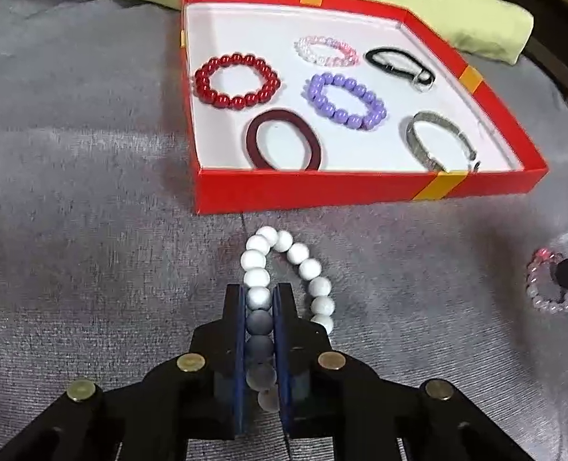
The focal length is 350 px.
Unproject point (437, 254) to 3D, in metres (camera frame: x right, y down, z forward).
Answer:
(0.085, 0.014, 0.182)

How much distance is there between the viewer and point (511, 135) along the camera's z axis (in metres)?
0.253

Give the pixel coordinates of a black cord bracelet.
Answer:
(401, 68)

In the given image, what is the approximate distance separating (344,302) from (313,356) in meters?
0.071

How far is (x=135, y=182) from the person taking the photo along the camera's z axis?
168 millimetres

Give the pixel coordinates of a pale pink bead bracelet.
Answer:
(327, 51)

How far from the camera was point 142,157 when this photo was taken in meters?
0.179

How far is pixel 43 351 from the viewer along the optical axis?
0.110m

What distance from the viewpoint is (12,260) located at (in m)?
0.126

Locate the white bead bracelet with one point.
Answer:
(297,258)

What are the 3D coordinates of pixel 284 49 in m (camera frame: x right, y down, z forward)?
(0.003, -0.152, 0.268)

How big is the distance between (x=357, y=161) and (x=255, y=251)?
0.317ft

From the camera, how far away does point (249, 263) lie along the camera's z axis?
0.463 ft

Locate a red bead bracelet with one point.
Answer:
(235, 80)

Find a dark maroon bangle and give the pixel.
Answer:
[284,148]

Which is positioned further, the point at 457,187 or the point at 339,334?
the point at 457,187

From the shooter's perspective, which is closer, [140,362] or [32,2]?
[140,362]

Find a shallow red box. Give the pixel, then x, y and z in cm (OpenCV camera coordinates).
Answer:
[369,189], at (4.4, -2.1, 17.9)

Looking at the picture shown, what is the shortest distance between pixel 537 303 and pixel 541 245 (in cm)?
5.6

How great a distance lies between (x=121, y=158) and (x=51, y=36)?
0.619ft

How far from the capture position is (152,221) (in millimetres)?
158

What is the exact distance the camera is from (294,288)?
0.505 ft
